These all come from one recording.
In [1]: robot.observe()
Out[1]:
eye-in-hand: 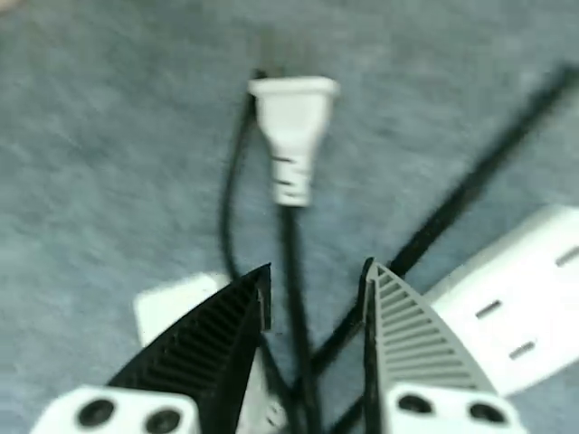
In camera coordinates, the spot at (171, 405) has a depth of 7.3 centimetres.
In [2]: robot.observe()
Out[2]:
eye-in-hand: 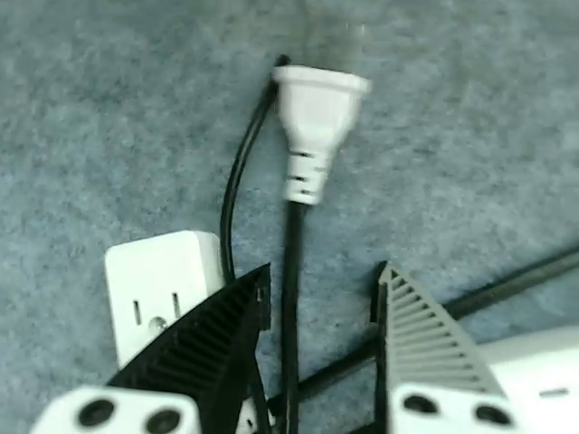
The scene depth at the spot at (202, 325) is 10.1 centimetres.
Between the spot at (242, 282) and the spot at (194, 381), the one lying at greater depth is the spot at (242, 282).
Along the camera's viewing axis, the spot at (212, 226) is 17.4 centimetres out.
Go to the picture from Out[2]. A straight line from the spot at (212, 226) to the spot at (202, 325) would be 7.6 centimetres long.
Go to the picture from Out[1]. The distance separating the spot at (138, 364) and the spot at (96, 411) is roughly 1.4 centimetres.
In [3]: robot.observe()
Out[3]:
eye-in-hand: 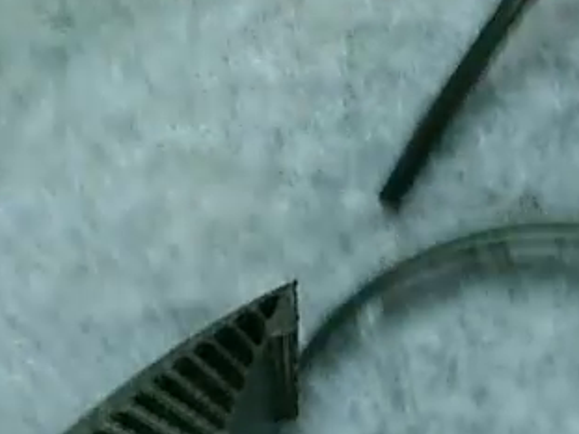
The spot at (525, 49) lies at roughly 14.3 centimetres from the camera.
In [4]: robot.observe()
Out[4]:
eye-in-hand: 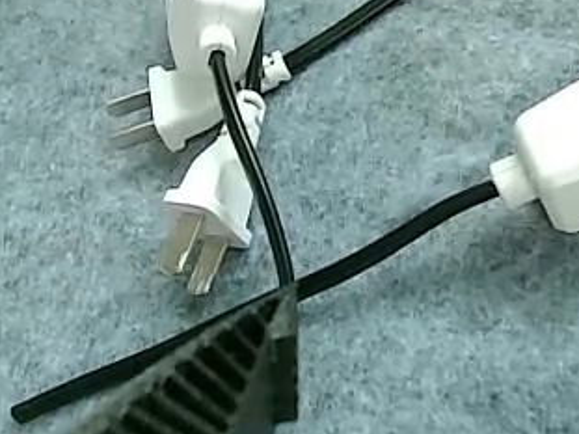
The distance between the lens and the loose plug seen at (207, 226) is 19.1 centimetres.
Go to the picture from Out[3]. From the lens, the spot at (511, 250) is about 14.2 centimetres away.
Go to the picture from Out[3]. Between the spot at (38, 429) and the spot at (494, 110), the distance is 10.2 centimetres.
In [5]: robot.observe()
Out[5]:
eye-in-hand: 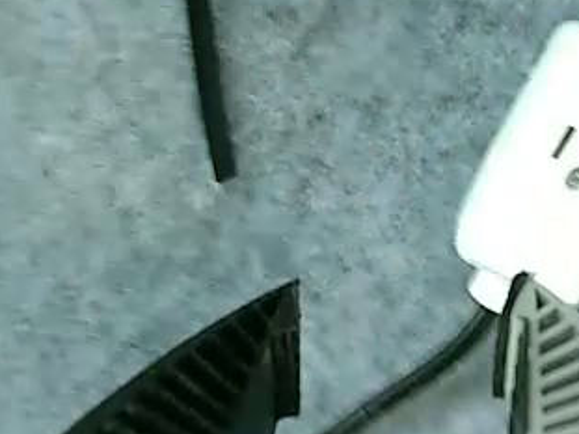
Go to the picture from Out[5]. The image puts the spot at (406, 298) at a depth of 18.5 centimetres.
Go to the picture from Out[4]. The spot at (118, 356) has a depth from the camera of 20.2 centimetres.
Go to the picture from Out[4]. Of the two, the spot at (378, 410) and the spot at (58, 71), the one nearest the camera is the spot at (378, 410).
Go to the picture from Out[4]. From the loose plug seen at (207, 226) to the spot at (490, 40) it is 8.3 centimetres.
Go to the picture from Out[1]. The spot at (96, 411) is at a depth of 7.4 centimetres.
